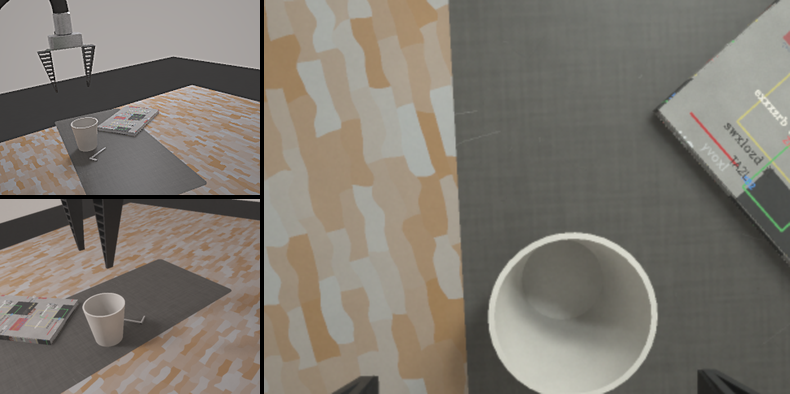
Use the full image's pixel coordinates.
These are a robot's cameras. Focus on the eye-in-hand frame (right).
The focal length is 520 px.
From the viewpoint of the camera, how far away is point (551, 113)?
1.119 feet

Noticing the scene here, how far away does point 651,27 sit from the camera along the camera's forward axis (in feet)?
1.106

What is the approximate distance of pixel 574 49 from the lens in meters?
0.338

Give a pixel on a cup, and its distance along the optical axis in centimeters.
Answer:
(573, 316), 34.6 centimeters

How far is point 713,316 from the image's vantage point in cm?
35.0

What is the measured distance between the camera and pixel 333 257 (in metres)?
0.349

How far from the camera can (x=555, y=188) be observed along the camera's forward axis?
34.4cm

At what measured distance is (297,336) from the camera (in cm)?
35.2

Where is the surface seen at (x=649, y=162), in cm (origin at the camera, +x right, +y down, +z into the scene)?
(8.1, -2.3, 34.3)

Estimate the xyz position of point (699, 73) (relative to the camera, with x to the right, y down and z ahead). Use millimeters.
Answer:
(109, -78, 326)

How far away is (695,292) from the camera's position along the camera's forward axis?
34.9 centimetres
